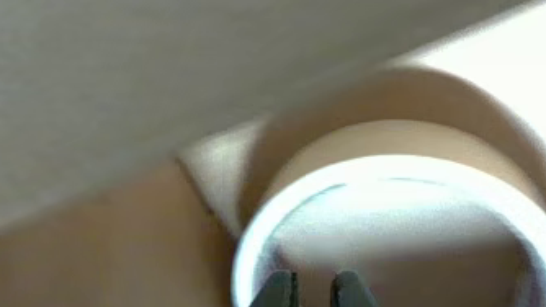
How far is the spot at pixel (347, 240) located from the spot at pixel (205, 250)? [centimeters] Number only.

4.2

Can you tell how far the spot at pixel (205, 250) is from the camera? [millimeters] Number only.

159

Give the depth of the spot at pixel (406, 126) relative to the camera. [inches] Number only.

5.6

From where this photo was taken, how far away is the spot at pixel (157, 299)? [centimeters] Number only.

13.4

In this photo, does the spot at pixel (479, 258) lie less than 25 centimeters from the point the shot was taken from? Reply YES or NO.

YES

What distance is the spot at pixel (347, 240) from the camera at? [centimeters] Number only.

16.3

